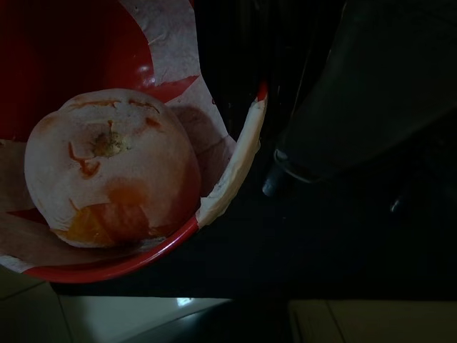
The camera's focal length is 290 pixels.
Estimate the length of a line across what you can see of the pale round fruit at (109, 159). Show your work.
Actual size ≈ 5.4 cm
Edges: (97, 91), (124, 241)
Apparent size = √((124 - 97)² + (241 - 91)²) = 152 px
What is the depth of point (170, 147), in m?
0.094
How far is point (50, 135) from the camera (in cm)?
9.6
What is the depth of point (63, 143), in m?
0.093
